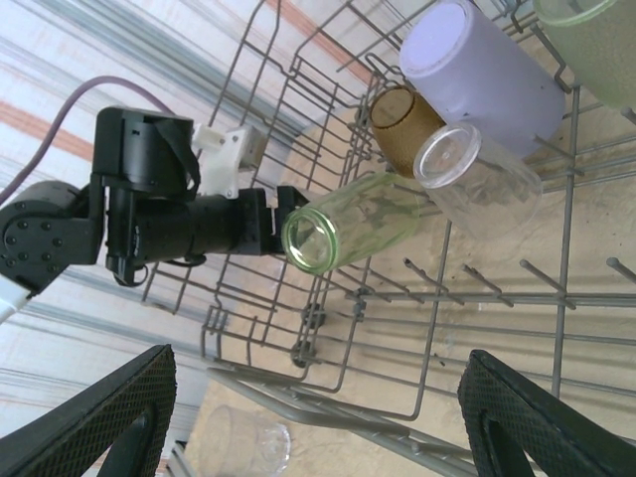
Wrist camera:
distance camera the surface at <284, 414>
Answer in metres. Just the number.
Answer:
0.190
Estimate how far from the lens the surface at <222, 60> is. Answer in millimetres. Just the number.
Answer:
808
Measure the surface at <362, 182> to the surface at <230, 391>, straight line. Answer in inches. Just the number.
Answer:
19.0
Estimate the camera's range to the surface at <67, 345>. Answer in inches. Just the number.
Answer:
27.9
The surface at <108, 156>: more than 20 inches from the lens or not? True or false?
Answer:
False.
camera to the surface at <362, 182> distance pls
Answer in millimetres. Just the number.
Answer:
399
